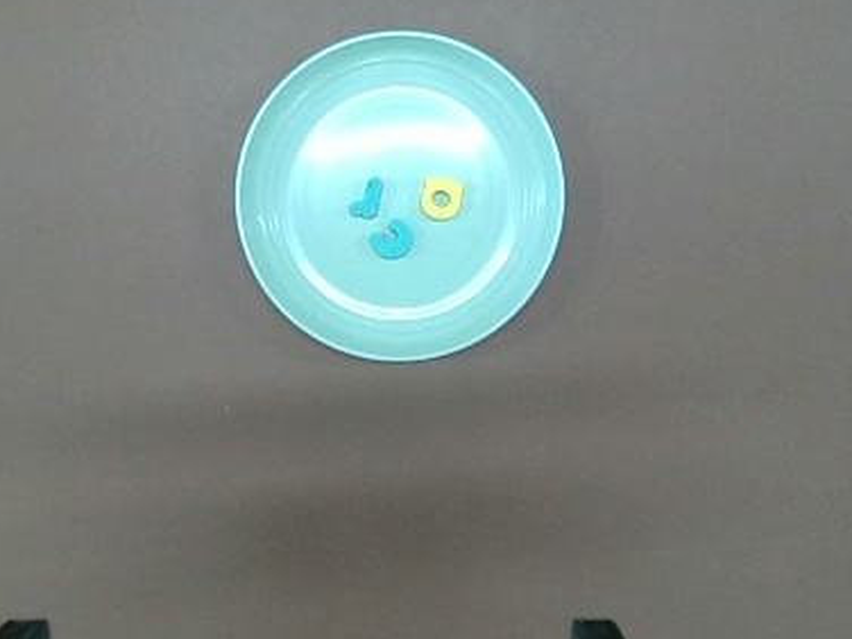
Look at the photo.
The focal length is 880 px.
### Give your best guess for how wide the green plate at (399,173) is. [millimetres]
198 mm

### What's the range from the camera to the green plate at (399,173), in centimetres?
54.7 cm

